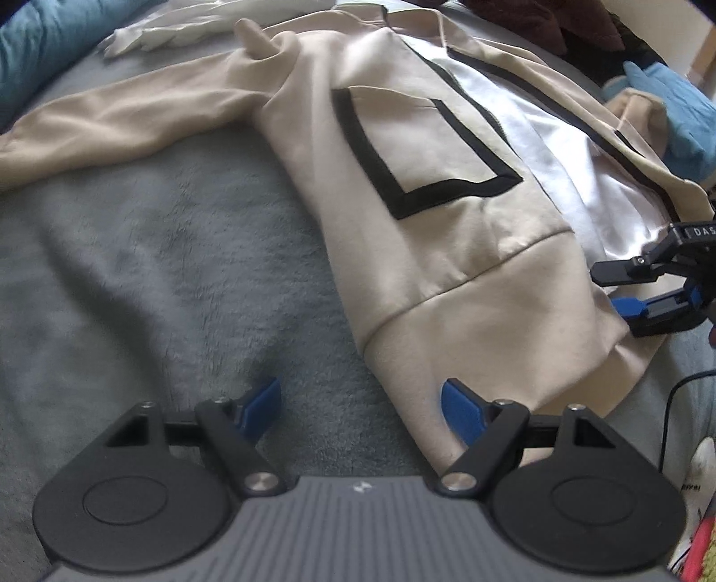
Query: The beige zip jacket @ (425, 147): how much farther than the grey fleece blanket @ (155, 268)?
Result: 0.030 m
Query: Which one is deeper in the image, the spot at (172, 297) or the spot at (210, 82)?
[a] the spot at (210, 82)
[b] the spot at (172, 297)
Result: [a] the spot at (210, 82)
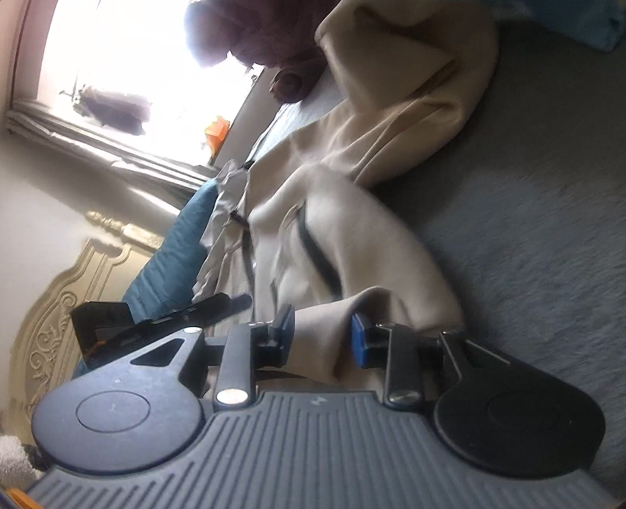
Query: The spot at (228, 28): how much farther than the spot at (256, 180)?
[a] 0.134 m
[b] 0.071 m
Result: [a] 0.134 m
Query: Which one is deeper in the image, the spot at (502, 85) or the spot at (398, 351)?
[a] the spot at (398, 351)
[b] the spot at (502, 85)
Result: [b] the spot at (502, 85)
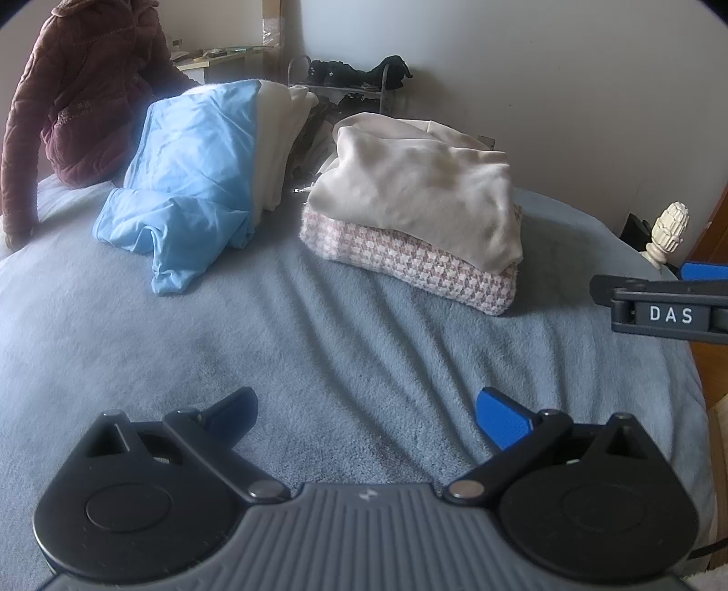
Query: The light blue garment @ (182, 181): how much farther than the grey-blue bed blanket @ (319, 346)?
[a] 0.063 m
[b] 0.016 m
[c] 0.040 m
[d] 0.026 m
Result: [a] 0.063 m
Query: Which one is deeper in the image, the spot at (529, 143) or the folded beige garment @ (424, 199)?
[a] the spot at (529, 143)
[b] the folded beige garment @ (424, 199)
Result: [a] the spot at (529, 143)
